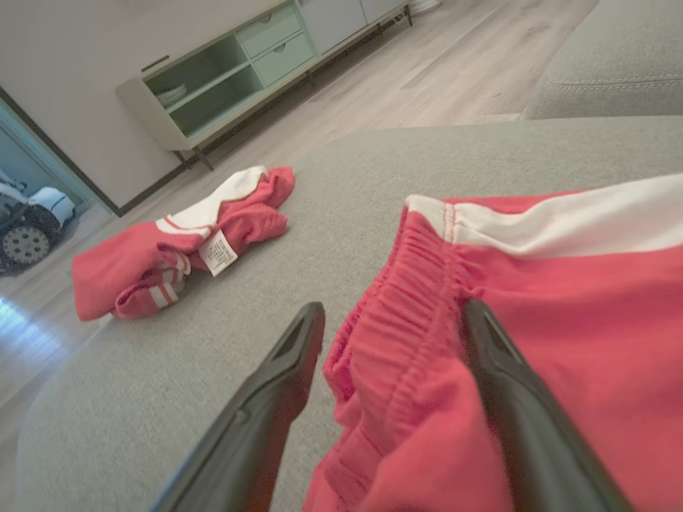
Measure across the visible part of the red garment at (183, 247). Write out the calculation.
Real span ~ 21.9 cm
Opposite edges: (75, 305), (293, 189)
Apparent span = sqrt((293 - 75)**2 + (305 - 189)**2) = 247 px
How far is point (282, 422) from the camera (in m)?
0.08
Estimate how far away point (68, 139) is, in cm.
162.5
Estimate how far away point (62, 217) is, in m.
2.16
